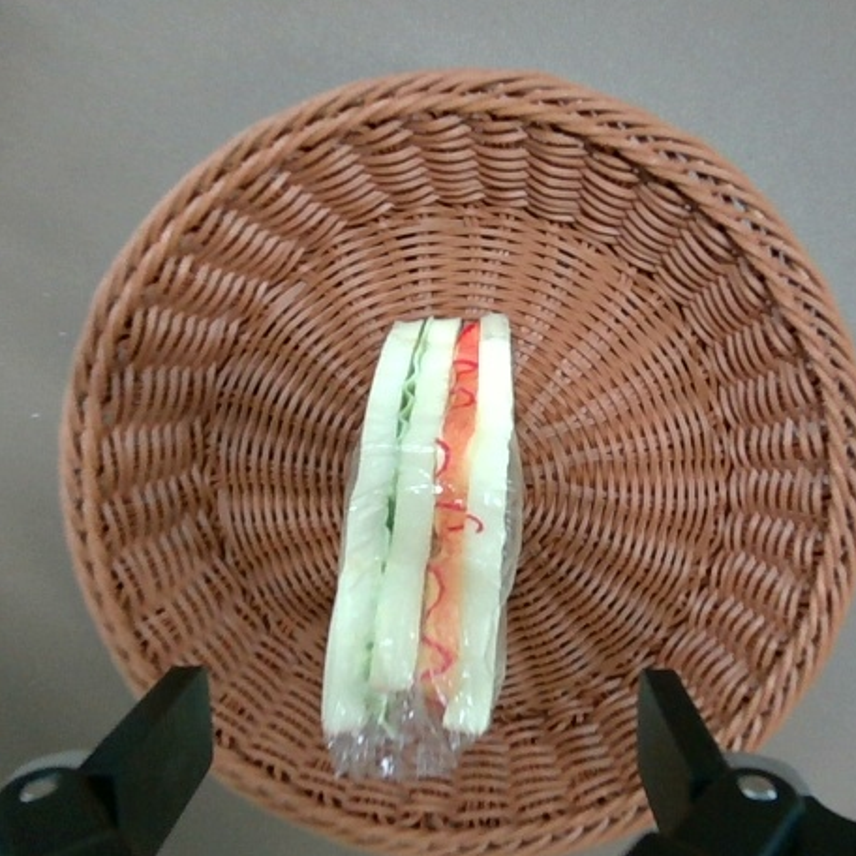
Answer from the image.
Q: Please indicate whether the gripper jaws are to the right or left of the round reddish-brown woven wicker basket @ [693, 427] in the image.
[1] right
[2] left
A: 2
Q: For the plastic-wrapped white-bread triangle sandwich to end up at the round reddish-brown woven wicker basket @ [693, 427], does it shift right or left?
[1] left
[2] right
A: 2
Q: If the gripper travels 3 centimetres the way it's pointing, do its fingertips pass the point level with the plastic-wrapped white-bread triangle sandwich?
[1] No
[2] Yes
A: 1
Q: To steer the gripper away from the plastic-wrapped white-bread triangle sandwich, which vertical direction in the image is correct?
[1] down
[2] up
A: 1
